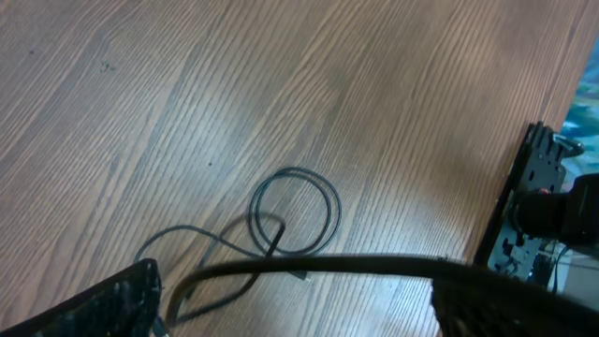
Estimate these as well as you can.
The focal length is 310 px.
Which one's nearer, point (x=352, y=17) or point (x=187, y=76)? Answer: point (x=187, y=76)
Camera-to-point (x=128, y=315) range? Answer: 80 mm
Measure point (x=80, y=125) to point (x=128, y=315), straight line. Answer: 352 mm
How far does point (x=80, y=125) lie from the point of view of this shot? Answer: 348 mm
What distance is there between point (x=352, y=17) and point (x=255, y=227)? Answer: 327 mm
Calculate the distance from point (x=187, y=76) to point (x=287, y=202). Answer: 203 mm
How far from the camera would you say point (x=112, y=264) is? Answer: 341 mm
